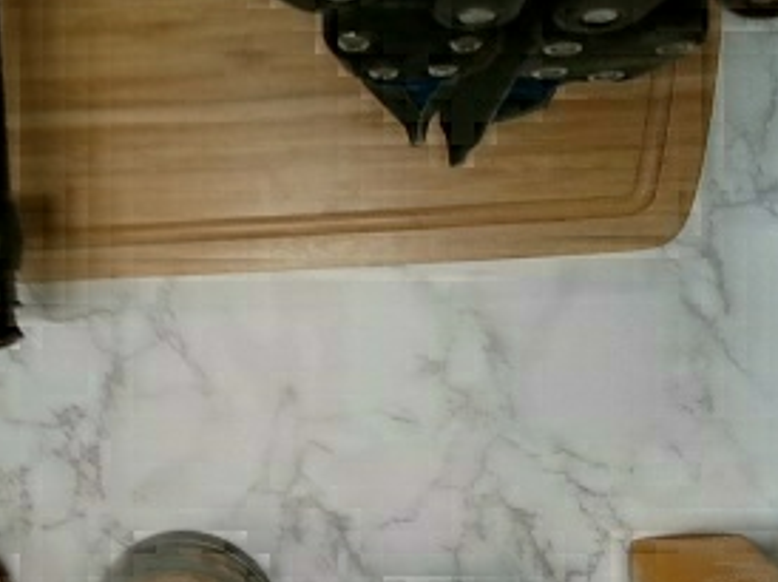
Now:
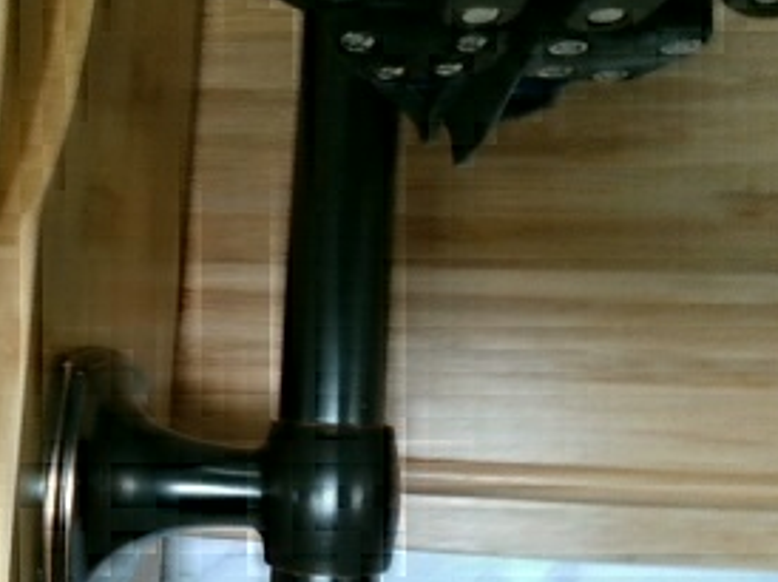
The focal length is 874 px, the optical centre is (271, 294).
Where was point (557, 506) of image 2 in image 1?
[149, 245]
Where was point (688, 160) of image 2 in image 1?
[206, 35]
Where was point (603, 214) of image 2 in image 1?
[161, 71]
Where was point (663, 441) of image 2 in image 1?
[203, 203]
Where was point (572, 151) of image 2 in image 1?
[141, 33]
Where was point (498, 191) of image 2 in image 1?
[100, 61]
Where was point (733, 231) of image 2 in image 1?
[233, 77]
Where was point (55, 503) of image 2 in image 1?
out of view
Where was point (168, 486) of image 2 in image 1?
out of view
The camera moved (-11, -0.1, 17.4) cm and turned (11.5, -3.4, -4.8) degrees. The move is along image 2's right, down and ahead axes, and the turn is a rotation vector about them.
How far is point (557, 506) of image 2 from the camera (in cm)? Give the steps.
In image 1: (149, 245)
Lens distortion: small
Corrected for the turn = (149, 245) rotated by (-11.5, 3.4, 4.8) degrees = (198, 413)
Shift in x = 198 - 557 = -359 px
Pixels from centre = 198 - 271 = -73 px
Depth = (focal length * move right - pixels from centre * move ahead) / shift = (874 * (-11) - (-73) * 17.4) / (-359) = (-9614 - (-1270.2)) / (-359) = -8343.8 / (-359) = 23.2 cm
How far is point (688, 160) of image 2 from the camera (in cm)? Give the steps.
In image 1: (206, 35)
Lens distortion: small
Corrected for the turn = (206, 35) rotated by (-11.5, 3.4, 4.8) degrees = (273, 215)
Shift in x = 273 - 688 = -415 px
Pixels from centre = 273 - 271 = 2 px
Depth = (focal length * move right - pixels from centre * move ahead) / shift = (874 * (-11) - 2 * 17.4) / (-415) = (-9614 - 34.8) / (-415) = -9648.8 / (-415) = 23.3 cm
